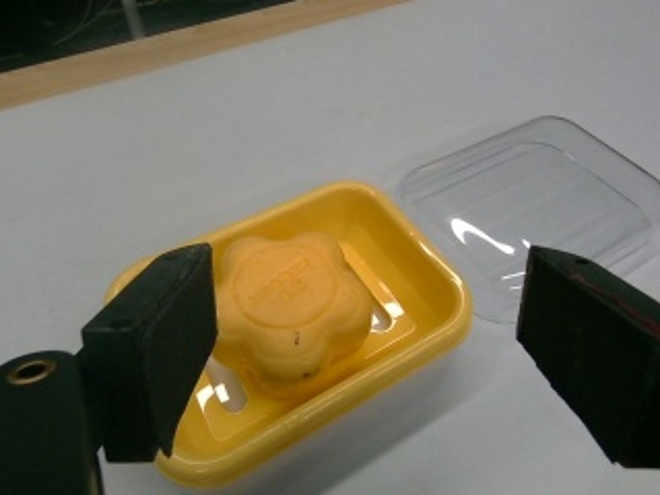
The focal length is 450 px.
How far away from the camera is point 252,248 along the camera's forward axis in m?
0.18

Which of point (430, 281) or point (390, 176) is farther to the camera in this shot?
point (390, 176)

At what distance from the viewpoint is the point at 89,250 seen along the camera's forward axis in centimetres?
22.9

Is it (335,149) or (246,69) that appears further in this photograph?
(246,69)

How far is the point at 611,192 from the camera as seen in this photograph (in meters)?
0.27

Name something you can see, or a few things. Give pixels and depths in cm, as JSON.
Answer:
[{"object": "lid", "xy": [549, 196], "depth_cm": 26.2}, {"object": "dish", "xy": [423, 279], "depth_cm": 19.3}]

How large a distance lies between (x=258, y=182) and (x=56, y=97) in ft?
0.56

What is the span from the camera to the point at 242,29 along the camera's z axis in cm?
38.7

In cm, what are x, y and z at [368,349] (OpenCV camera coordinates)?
(1.6, 4.3, 18.9)

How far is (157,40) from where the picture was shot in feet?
1.29

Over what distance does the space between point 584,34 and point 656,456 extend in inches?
16.48

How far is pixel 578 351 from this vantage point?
79 mm

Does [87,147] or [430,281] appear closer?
[430,281]

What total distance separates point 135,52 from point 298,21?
14.2 centimetres

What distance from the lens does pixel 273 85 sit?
1.064ft

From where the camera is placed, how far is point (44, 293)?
21.2cm

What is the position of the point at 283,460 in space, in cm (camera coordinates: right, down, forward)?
(-1.8, 8.2, 17.0)

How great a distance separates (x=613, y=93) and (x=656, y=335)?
13.21 inches
